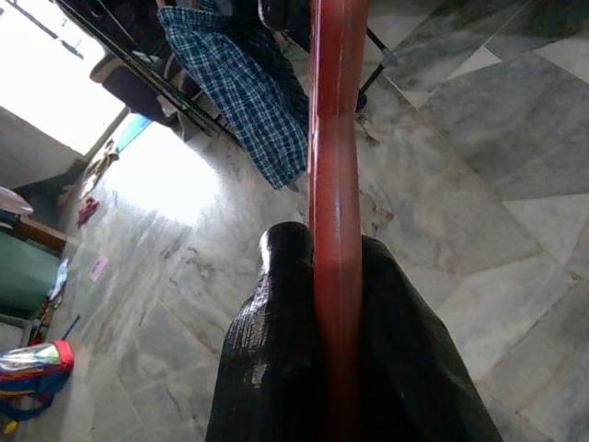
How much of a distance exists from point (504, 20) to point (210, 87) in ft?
3.283

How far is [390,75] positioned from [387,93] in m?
0.085

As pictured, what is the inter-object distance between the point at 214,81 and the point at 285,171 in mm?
183

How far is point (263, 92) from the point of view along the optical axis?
0.558 meters

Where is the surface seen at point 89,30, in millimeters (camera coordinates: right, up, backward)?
(-712, 641, -1244)

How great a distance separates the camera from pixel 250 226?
1.311 m

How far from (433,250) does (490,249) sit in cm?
12.4

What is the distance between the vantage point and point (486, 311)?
75.7cm

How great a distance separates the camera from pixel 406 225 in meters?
0.955

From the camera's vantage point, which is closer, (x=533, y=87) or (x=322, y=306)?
(x=322, y=306)

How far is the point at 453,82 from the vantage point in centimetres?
109.4

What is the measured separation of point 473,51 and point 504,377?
913 millimetres

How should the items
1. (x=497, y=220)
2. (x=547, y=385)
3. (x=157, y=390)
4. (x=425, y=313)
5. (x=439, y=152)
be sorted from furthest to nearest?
(x=157, y=390) → (x=439, y=152) → (x=497, y=220) → (x=547, y=385) → (x=425, y=313)

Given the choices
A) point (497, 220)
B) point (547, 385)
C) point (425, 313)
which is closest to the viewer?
point (425, 313)

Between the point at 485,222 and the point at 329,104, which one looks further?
the point at 485,222

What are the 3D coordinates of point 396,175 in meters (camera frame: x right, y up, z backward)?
(0.272, 0.127, -1.049)

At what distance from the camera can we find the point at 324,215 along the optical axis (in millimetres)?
68

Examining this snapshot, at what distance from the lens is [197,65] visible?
52.2 cm

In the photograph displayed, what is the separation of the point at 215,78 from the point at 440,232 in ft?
2.060

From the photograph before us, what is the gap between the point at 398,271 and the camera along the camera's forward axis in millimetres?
70

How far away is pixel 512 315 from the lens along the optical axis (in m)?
0.728

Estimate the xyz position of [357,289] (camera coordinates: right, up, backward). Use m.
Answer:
(0.010, -0.012, -0.064)

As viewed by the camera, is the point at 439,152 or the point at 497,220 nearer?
the point at 497,220
